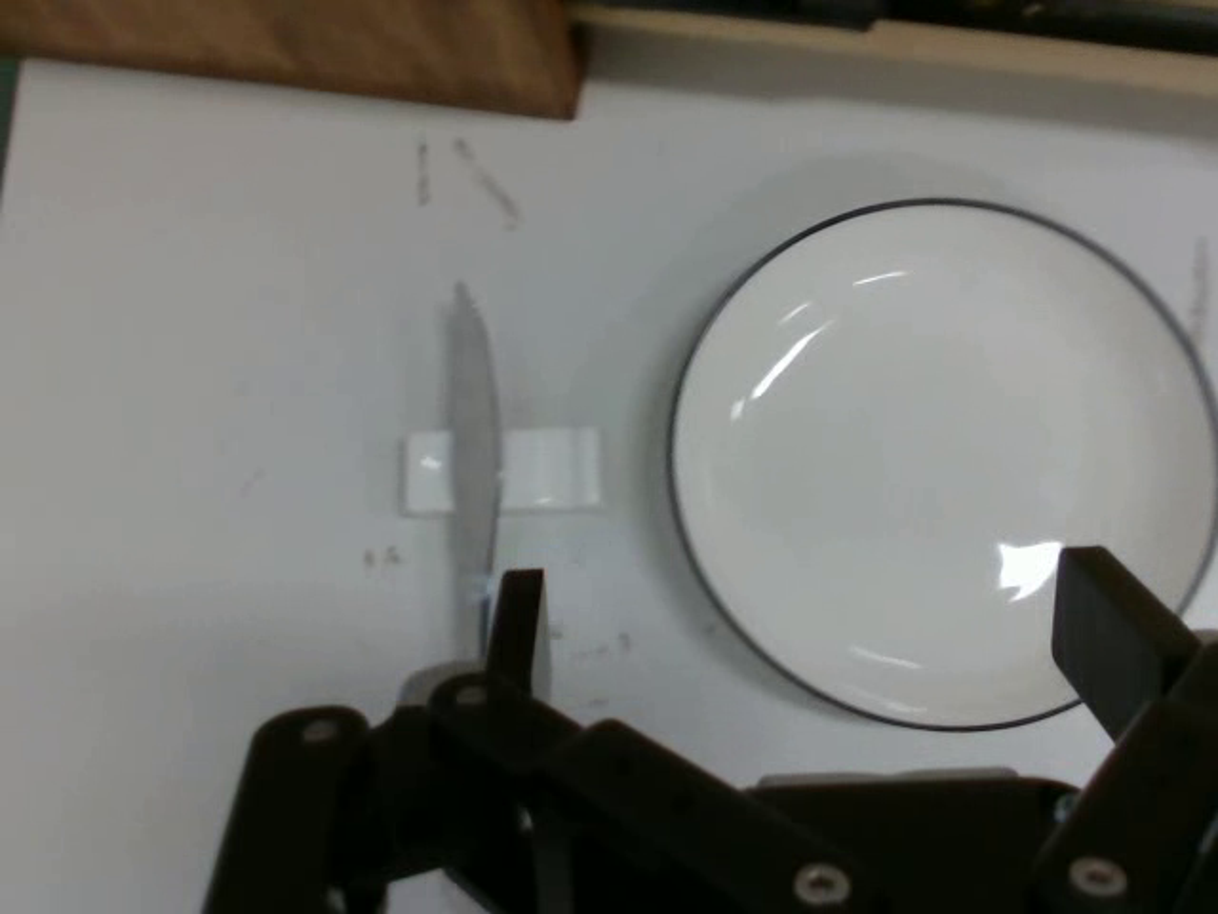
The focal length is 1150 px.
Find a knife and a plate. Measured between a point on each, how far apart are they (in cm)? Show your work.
Knife: pixel (476, 457), depth ≈ 42.4 cm
Plate: pixel (941, 391), depth ≈ 42.2 cm
Difference across the image ≈ 17.2 cm
Depth difference = 42.4 - 42.2 = 0.2 cm
Straight-line distance = √(difference across the image² + depth difference²) = √(17.2² + 0.2²) = 17.2 cm
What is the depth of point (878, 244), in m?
0.418
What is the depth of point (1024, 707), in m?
0.388
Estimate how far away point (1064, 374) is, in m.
0.416
